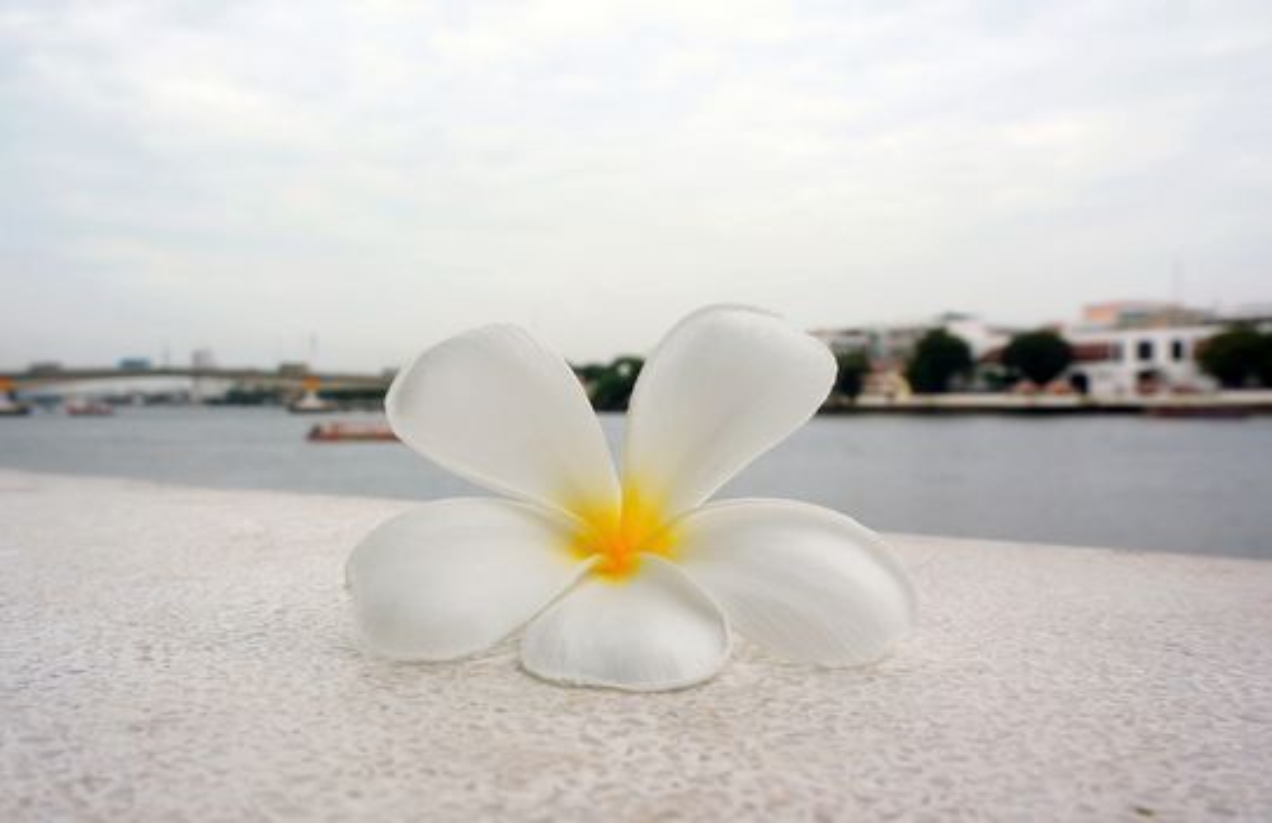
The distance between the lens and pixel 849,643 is 21 cm.
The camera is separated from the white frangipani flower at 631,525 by 22 cm.
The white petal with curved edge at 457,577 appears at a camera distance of 21 cm.
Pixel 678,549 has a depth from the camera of 22 cm.
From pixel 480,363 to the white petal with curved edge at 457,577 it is 3 cm.
